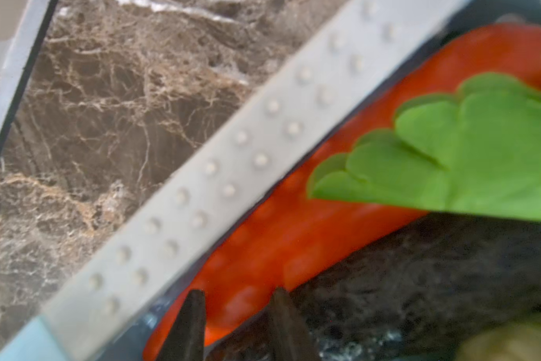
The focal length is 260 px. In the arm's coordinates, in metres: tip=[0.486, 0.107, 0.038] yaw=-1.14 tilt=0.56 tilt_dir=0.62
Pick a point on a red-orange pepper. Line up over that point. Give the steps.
Red-orange pepper: at (255, 262)
Spot straight below the gripper: (233, 308)
Offset right in the image ≈ 0.008 m
Offset up in the image ≈ 0.017 m
Image right, in the arm's axes = (cos(yaw), sin(yaw)) = (cos(-1.14), sin(-1.14)) = (0.418, -0.909)
Image up, in the arm's axes = (-sin(yaw), cos(yaw)) = (0.909, 0.418)
Move = offset right · image right + offset up · image up = 0.008 · (0.418, -0.909) + 0.017 · (0.909, 0.418) = (0.019, 0.000) m
New position = tip + move = (0.486, 0.107) + (0.019, 0.000) = (0.505, 0.107) m
Length of the move = √(0.019² + 0.000²) = 0.019 m
Lined up before moving (within 0.02 m)? 0.019 < 0.02, so yes
